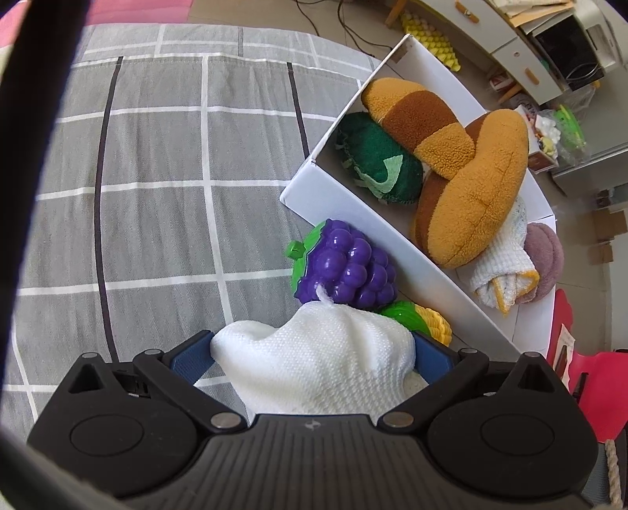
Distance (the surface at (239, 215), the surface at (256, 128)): 6 cm
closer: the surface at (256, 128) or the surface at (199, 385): the surface at (199, 385)
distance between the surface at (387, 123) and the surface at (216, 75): 12 cm
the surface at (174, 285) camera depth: 14 cm
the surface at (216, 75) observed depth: 17 cm
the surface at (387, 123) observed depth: 16 cm
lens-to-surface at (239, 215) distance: 16 cm
